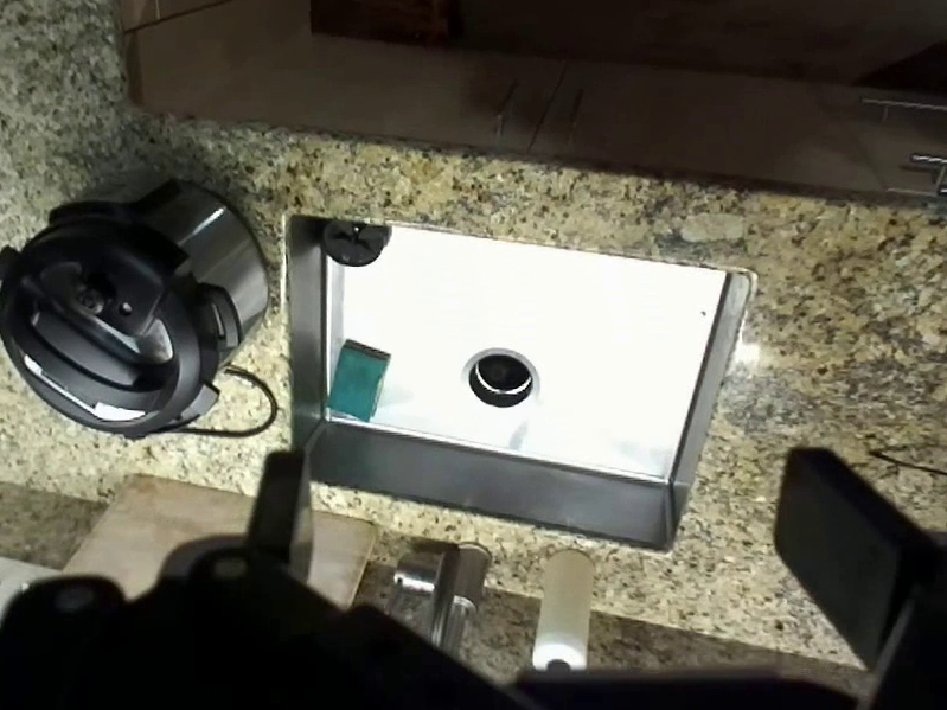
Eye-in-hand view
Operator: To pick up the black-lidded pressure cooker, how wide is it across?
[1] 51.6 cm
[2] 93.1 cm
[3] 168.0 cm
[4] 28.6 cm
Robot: [4] 28.6 cm
